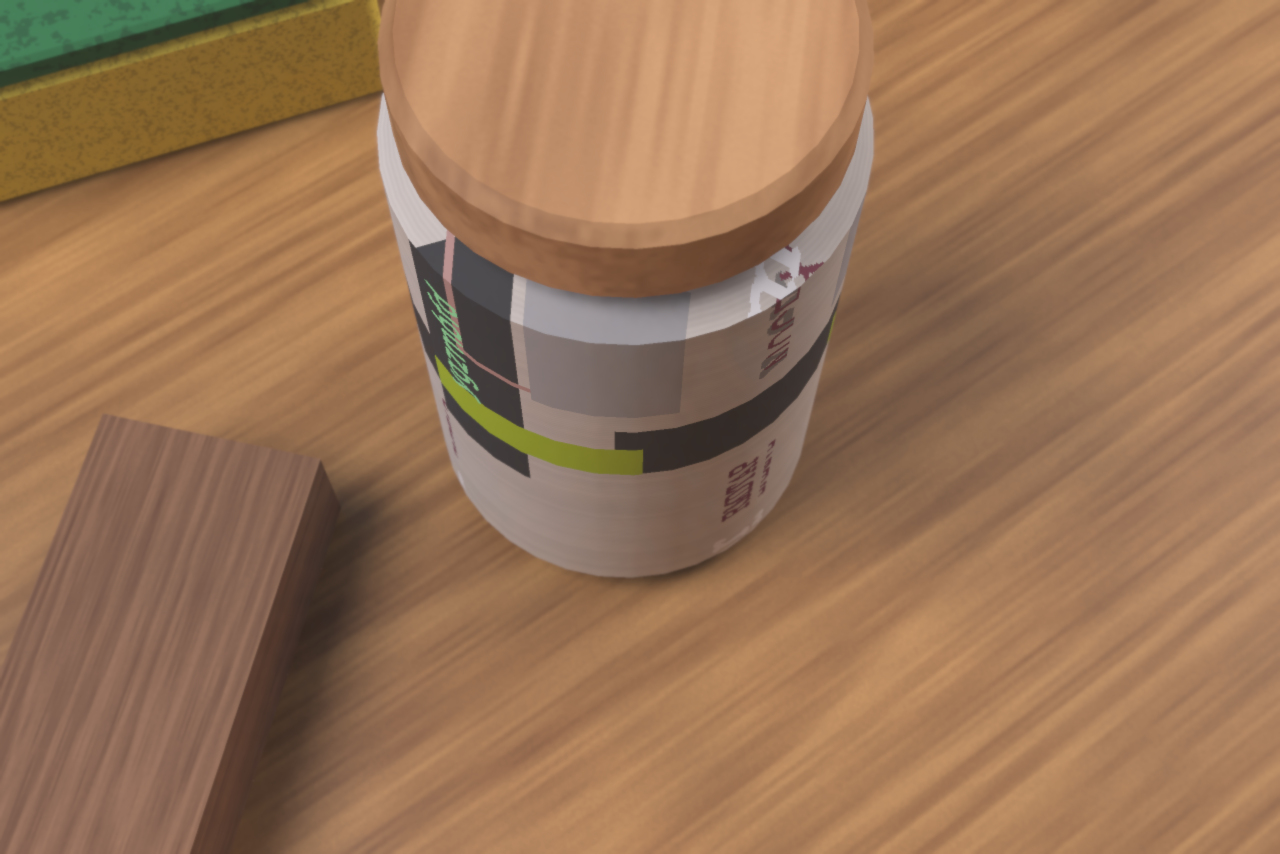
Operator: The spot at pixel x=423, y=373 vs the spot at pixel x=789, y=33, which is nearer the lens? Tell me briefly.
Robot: The spot at pixel x=789, y=33.
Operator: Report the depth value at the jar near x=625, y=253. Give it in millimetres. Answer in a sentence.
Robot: That's 179 millimeters.
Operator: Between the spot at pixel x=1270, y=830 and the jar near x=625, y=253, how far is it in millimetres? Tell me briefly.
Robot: Roughly 155 millimeters.
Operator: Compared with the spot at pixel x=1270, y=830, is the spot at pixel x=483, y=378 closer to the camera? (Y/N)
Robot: Y
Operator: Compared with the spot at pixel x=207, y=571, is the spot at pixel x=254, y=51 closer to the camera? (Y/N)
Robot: N
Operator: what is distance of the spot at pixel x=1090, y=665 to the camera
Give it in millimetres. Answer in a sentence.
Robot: I'd estimate 269 millimeters.
